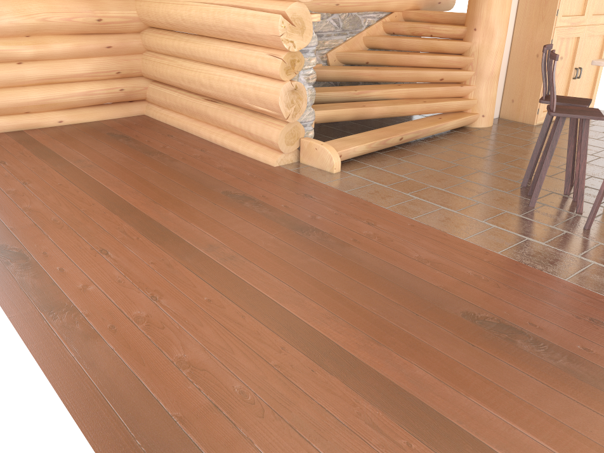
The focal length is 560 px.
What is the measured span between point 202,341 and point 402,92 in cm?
520

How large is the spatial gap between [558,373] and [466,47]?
5.70 metres

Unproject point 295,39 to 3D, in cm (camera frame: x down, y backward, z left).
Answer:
(-183, -554, 6)

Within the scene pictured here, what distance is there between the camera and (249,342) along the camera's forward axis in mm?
3072

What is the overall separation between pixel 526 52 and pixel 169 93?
4.97 meters

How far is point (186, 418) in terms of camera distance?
2532 mm

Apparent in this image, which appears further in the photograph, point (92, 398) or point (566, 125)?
point (566, 125)

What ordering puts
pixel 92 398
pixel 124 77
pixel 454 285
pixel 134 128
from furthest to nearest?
pixel 124 77
pixel 134 128
pixel 454 285
pixel 92 398

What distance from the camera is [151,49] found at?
7624 millimetres

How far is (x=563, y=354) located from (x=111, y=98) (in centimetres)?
663

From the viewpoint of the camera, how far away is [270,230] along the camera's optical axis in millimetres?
4458

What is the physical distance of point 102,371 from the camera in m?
2.82

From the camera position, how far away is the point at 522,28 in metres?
7.86

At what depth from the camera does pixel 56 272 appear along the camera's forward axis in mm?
3748

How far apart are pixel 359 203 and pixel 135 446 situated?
10.4 ft

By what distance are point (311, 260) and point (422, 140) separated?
12.1 feet

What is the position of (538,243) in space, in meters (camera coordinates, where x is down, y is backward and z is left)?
(0.13, -4.35, -1.83)

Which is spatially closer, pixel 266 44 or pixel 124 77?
pixel 266 44

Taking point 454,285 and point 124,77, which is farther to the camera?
point 124,77

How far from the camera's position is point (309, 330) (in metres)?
3.20

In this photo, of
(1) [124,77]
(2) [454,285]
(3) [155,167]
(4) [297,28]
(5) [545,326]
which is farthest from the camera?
(1) [124,77]

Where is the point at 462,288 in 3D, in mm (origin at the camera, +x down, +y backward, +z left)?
(409, -3675, -1052)

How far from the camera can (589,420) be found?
2.58 meters
